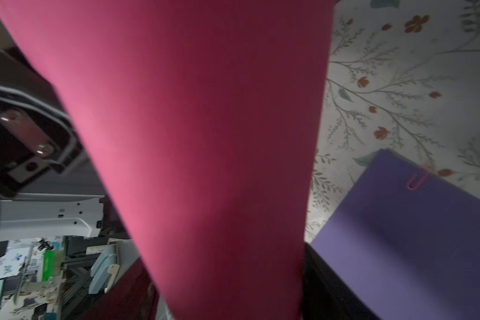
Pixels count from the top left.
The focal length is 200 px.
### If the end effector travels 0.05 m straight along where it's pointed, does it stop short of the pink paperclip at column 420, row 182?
yes

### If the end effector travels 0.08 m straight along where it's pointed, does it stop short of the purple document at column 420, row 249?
no

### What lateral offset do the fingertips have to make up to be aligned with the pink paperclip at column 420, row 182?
right 15.7 cm

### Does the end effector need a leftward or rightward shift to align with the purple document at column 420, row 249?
right

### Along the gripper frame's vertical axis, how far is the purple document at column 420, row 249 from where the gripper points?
down 5.3 cm

